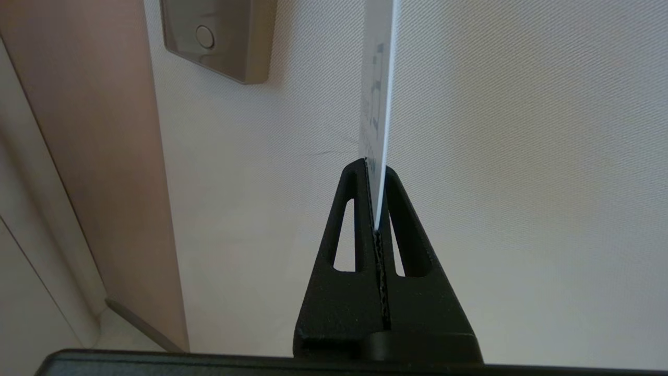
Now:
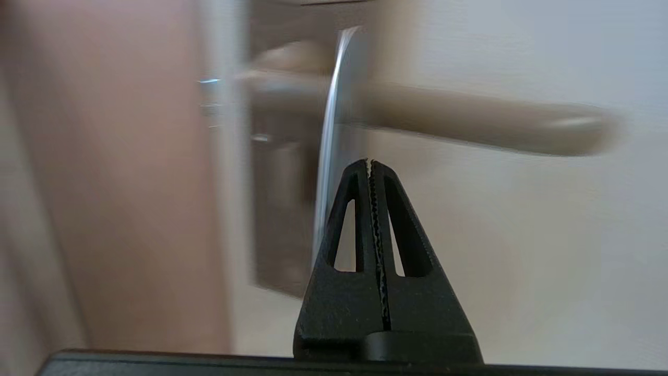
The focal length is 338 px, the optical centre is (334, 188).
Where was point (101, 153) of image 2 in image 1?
out of view
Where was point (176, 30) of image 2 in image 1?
out of view
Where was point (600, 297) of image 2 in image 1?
[477, 91]
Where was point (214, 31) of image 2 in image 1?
out of view
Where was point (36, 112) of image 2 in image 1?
out of view
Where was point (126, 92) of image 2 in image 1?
out of view
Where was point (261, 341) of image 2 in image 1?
[176, 129]
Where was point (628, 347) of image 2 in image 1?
[491, 149]
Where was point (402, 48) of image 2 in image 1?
out of view
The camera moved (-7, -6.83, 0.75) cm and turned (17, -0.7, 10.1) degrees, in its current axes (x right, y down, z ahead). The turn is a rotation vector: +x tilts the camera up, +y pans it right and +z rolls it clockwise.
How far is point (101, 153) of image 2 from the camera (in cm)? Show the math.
Match in image 1: out of view, so can't triangulate
Estimated depth: about 30.4 cm
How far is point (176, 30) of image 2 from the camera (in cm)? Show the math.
Match in image 1: out of view, so can't triangulate
Estimated depth: about 23.1 cm
